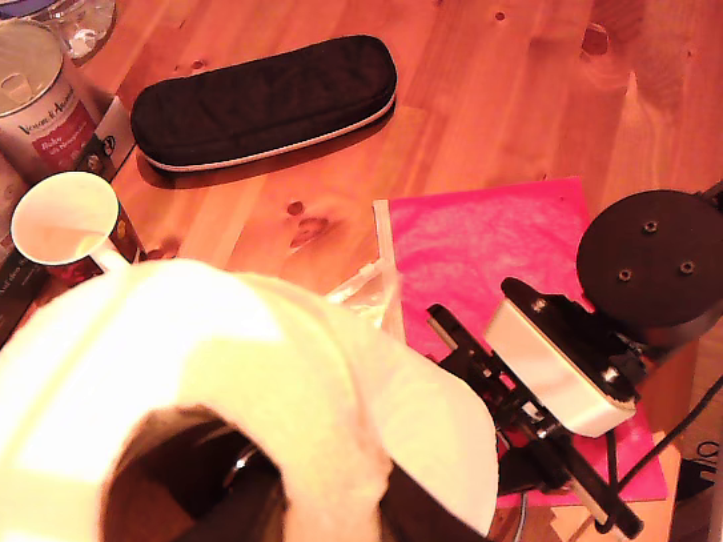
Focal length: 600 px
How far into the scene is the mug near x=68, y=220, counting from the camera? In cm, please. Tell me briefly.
The z-distance from the camera to the mug near x=68, y=220 is 47.0 centimetres.
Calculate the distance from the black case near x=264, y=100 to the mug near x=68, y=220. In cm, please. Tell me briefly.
Between the black case near x=264, y=100 and the mug near x=68, y=220, the distance is 19.5 centimetres.
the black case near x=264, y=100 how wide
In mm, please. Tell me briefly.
Width-wise, the black case near x=264, y=100 comes in at 90 millimetres.
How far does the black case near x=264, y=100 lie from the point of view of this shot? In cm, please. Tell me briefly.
Along the camera's viewing axis, the black case near x=264, y=100 is 52.5 centimetres out.
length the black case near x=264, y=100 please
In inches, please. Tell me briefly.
The actual length of the black case near x=264, y=100 is close to 9.3 inches.
